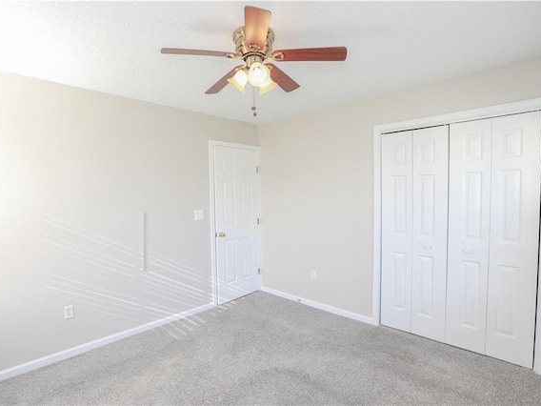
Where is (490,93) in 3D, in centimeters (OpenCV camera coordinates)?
(178, -89, 238)

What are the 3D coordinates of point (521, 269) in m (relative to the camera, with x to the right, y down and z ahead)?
(1.97, 0.52, 2.31)

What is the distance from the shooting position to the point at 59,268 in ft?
7.94

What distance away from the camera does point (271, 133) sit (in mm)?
3944

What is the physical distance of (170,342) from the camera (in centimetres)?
273

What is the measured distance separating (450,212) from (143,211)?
2.97 m

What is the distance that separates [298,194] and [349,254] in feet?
3.18

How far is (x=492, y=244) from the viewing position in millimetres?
2423

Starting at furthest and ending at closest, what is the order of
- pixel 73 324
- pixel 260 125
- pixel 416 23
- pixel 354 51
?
pixel 260 125 > pixel 73 324 > pixel 354 51 > pixel 416 23

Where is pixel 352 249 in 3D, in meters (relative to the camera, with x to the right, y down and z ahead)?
(0.92, 0.52, 3.22)

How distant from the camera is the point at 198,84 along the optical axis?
2520mm

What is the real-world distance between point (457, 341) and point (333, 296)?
48.1 inches

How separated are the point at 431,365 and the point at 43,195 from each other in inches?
138

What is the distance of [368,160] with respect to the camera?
10.1 ft

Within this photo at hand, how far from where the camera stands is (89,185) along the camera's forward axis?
2586 mm

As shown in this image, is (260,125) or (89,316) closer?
(89,316)

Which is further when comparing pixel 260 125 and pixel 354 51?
pixel 260 125

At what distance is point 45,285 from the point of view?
7.72 ft

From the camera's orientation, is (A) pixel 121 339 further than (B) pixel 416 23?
Yes

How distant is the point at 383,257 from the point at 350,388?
1355 mm

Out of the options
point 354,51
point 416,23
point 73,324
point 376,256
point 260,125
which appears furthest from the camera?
point 260,125

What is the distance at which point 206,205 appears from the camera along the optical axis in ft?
11.5

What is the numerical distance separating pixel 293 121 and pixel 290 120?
0.07m
